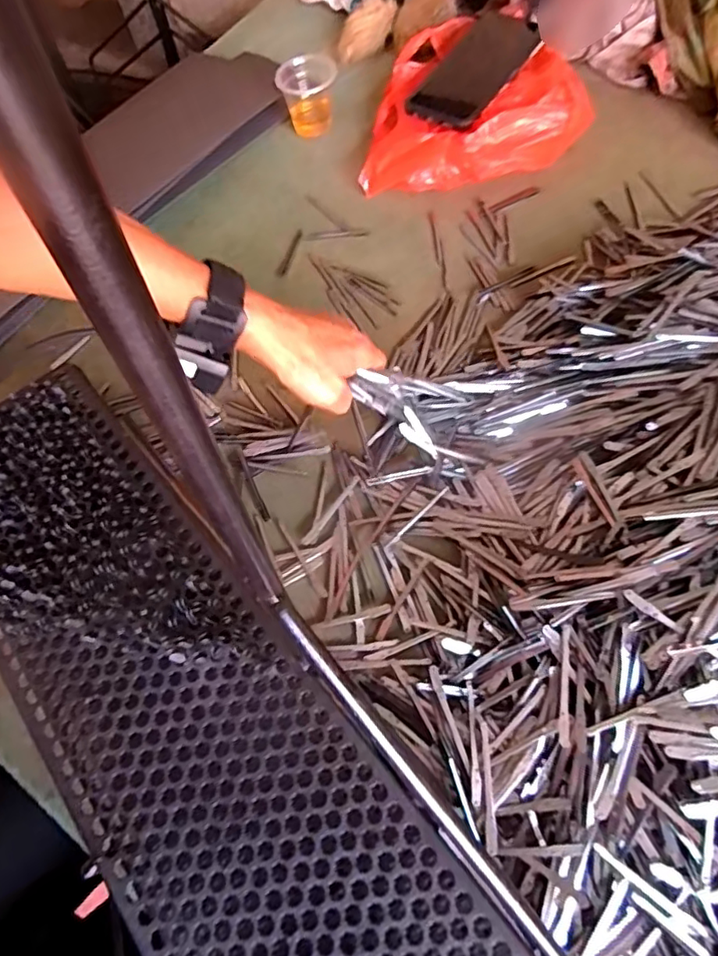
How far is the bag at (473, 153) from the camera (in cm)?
61.9
